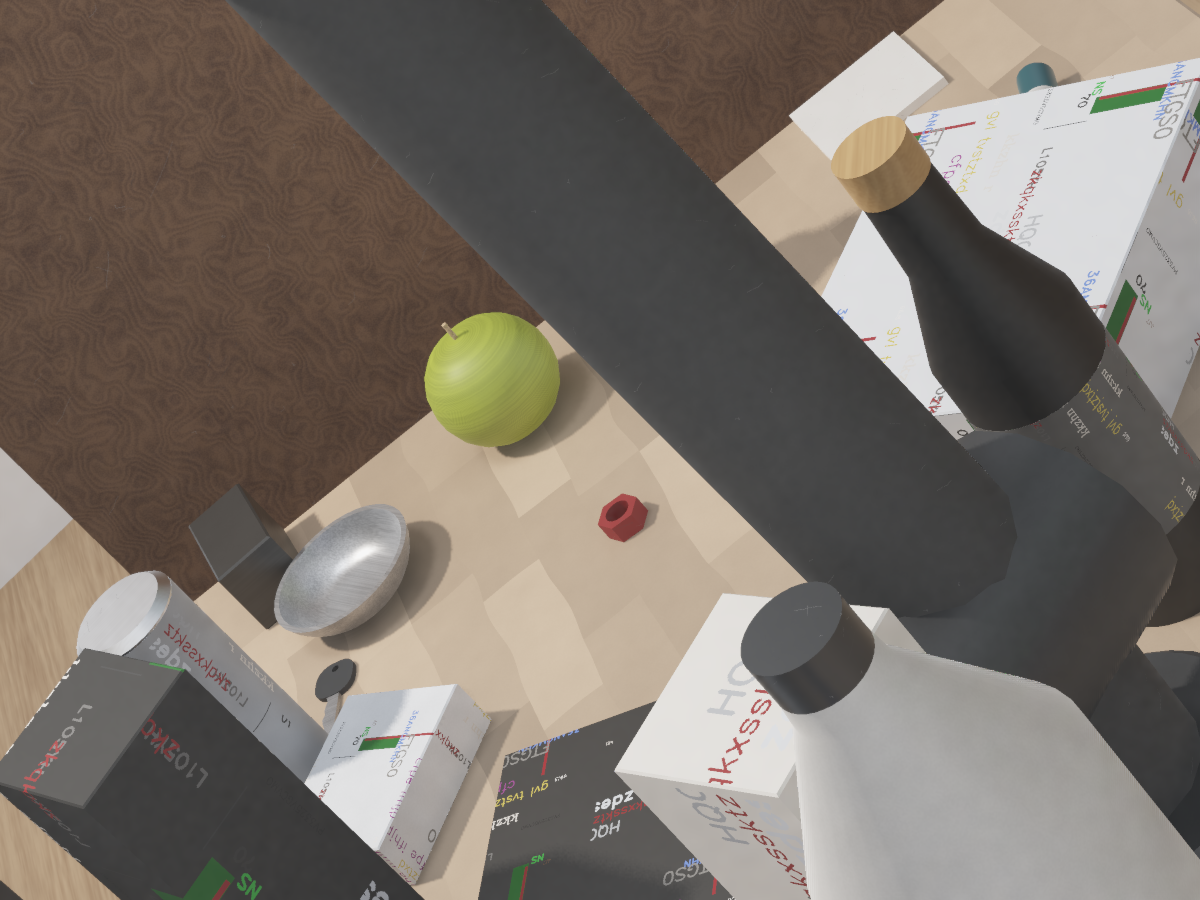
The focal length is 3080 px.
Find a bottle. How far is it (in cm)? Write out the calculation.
Pixel: (1024, 343)
Edge pixels: (966, 417), (1097, 318)
Apparent span = √((1097 − 966)² + (417 − 318)²) = 164 px
Physical span ≈ 5.8 cm
Depth = focal length × physical span ÷ apparent span = 3080 × 5.8 ÷ 164 = 108.9 cm
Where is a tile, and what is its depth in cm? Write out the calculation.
Pixel: (869, 93)
Edge pixels: (814, 143), (921, 57)
Apparent span = √((921 − 814)² + (143 − 57)²) = 137 px
Physical span ≈ 6.8 cm
Depth = focal length × physical span ÷ apparent span = 3080 × 6.8 ÷ 137 = 152.9 cm
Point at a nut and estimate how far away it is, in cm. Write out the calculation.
Pixel: (623, 517)
Edge pixels: (605, 533), (640, 502)
Apparent span = √((640 − 605)² + (533 − 502)²) = 47 px
Physical span ≈ 2.1 cm
Depth = focal length × physical span ÷ apparent span = 3080 × 2.1 ÷ 47 = 137.6 cm
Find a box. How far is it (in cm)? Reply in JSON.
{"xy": [399, 768], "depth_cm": 134.3}
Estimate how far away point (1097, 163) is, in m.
1.282
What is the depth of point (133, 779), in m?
1.148
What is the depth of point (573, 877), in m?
1.237
